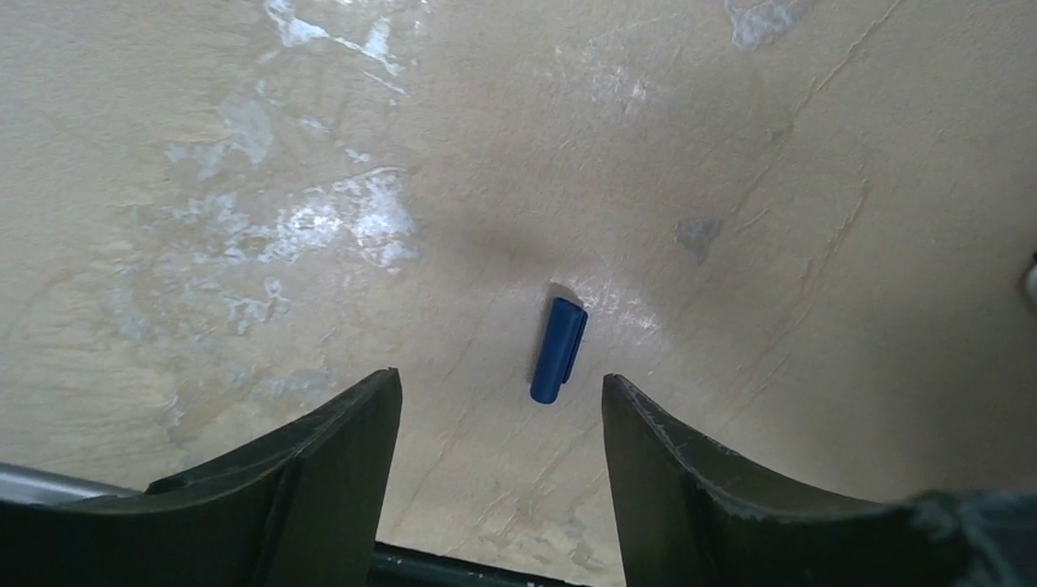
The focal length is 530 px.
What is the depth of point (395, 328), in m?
0.196
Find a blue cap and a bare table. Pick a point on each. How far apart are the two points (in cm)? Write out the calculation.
Blue cap: pixel (559, 350), depth ~ 19.6 cm
Bare table: pixel (796, 184), depth ~ 18.2 cm
Difference in the image plane ~ 10.1 cm
Depth difference = 19.6 - 18.2 = 1.4 cm
Distance = sqrt(difference in the image plane**2 + depth difference**2) = sqrt(10.1**2 + 1.4**2) = 10.2 cm
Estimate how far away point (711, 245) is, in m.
0.189
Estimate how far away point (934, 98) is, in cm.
17.3
